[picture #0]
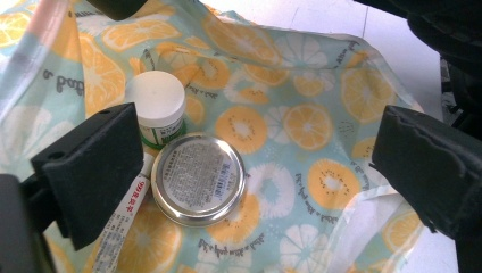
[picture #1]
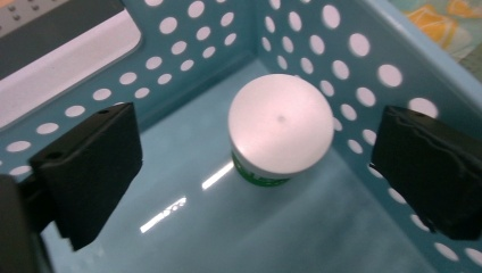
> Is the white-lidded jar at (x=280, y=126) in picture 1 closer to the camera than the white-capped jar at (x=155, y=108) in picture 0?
yep
